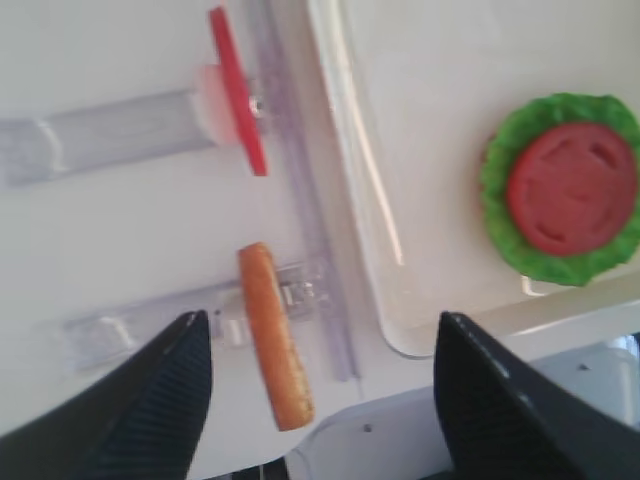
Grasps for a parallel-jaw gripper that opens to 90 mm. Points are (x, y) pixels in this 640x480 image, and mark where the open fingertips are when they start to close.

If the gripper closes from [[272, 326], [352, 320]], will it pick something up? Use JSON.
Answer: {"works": false, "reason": "misses"}

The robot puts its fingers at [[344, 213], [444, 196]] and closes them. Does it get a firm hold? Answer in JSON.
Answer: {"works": false, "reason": "slips"}

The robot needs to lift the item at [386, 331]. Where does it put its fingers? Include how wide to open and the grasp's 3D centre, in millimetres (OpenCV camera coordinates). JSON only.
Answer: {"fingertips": [[338, 305], [416, 295]], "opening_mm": 52, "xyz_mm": [37, 53, 316]}

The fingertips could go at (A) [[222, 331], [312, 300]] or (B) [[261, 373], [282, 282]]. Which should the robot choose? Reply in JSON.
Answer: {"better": "A", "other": "too_narrow"}

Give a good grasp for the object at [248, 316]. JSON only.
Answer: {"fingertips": [[232, 343], [312, 318]]}

